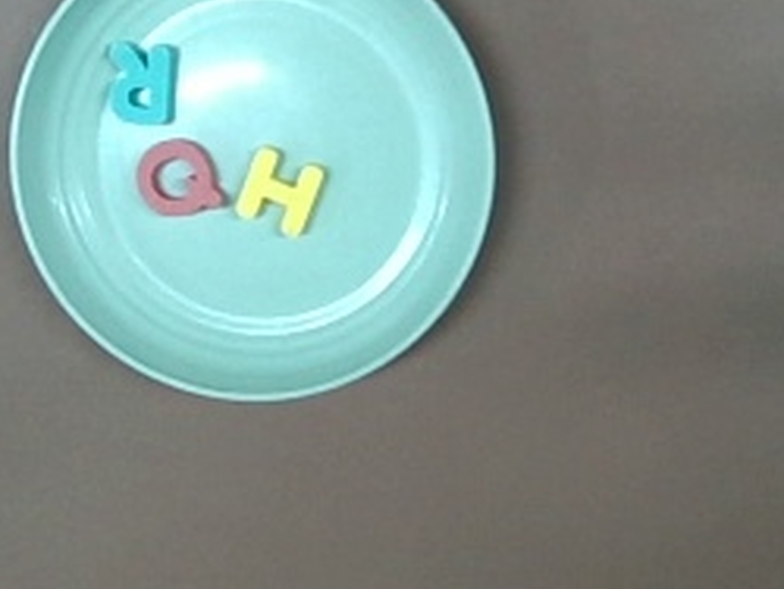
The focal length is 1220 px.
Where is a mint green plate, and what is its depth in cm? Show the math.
Location: (318, 57)
Edges: (10, 158), (493, 158)
Size in the image = 493 - 10 = 483 px
Physical size ≈ 20.0 cm
Distance = focal length · physical size / size in the image = 1220 · 20.0 / 483 = 50.5 cm
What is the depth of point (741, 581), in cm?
53.5
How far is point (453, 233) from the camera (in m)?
0.503
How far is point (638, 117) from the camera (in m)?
0.514
